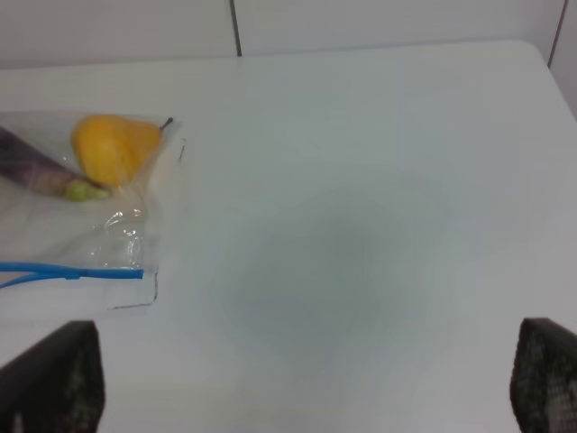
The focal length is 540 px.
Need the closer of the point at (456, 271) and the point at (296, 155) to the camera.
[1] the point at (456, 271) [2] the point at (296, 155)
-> [1] the point at (456, 271)
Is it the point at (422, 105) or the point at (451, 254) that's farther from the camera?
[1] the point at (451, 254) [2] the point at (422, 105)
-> [2] the point at (422, 105)
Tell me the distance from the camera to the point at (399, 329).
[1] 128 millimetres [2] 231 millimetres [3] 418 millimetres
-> [3] 418 millimetres
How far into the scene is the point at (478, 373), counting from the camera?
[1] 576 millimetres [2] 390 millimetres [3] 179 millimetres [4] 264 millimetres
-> [2] 390 millimetres
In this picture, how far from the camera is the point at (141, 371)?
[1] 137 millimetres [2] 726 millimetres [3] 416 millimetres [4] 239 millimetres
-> [3] 416 millimetres
